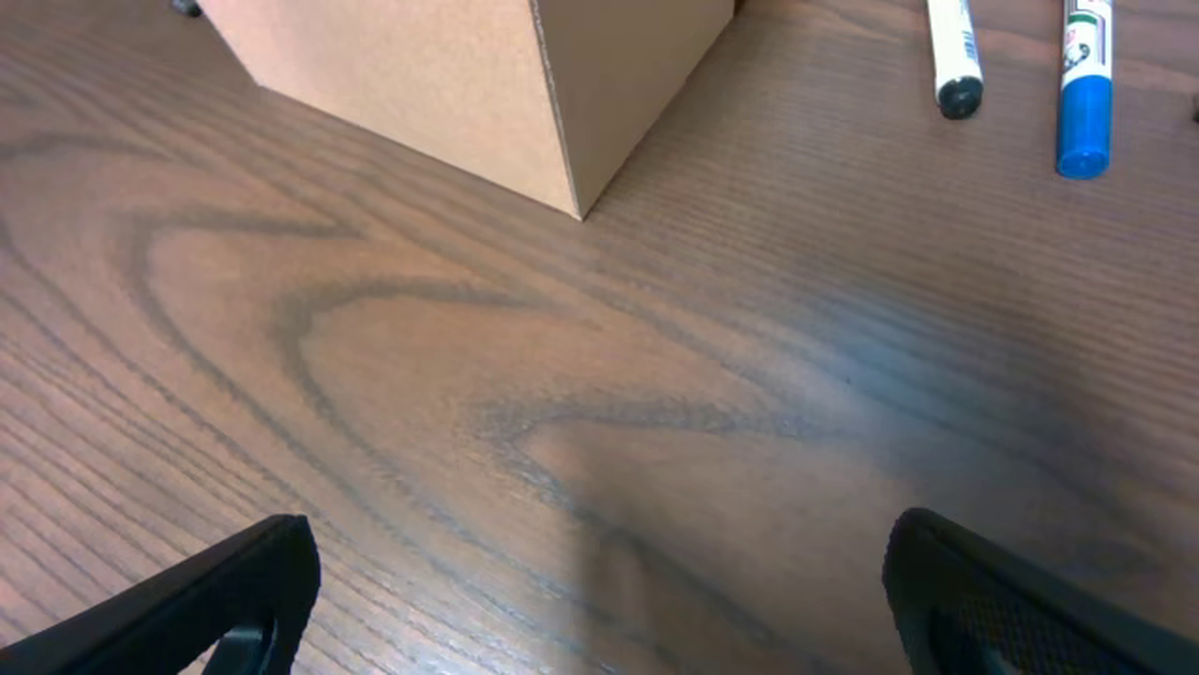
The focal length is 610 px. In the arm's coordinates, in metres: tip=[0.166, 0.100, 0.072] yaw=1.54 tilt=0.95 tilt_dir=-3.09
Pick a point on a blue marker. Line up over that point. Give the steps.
Blue marker: at (1083, 115)
Going straight down, the gripper lands at: (631, 611)
Gap right in the picture ≈ 0.169 m
Gap up in the picture ≈ 0.161 m
Picture right, in the arm's axes = (cos(yaw), sin(yaw)) = (cos(1.54), sin(1.54)) = (0.031, 1.000)
Picture up, in the arm's axes = (-sin(yaw), cos(yaw)) = (-1.000, 0.031)
Move = gap right × picture right + gap up × picture up = 0.169 × (0.031, 1.000) + 0.161 × (-1.000, 0.031) = (-0.156, 0.174) m
Target = tip + move = (0.166, 0.100) + (-0.156, 0.174) = (0.010, 0.274) m
Length of the move = √((-0.156)² + 0.174²) = 0.234 m
Lined up before moving (within 0.02 m)? 0.234 ≥ 0.02, so no
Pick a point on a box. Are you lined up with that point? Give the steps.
Box: at (521, 87)
Going straight down, the gripper lands at: (631, 611)
Gap right in the picture ≈ -0.027 m
Gap up in the picture ≈ 0.146 m
Picture right, in the arm's axes = (cos(yaw), sin(yaw)) = (cos(1.54), sin(1.54)) = (0.031, 1.000)
Picture up, in the arm's axes = (-sin(yaw), cos(yaw)) = (-1.000, 0.031)
Move = gap right × picture right + gap up × picture up = -0.027 × (0.031, 1.000) + 0.146 × (-1.000, 0.031) = (-0.147, -0.022) m
Target = tip + move = (0.166, 0.100) + (-0.147, -0.022) = (0.019, 0.078) m
Length of the move = √((-0.147)² + (-0.022)²) = 0.149 m
Lined up (within 0.02 m)? 0.149 ≥ 0.02, so no
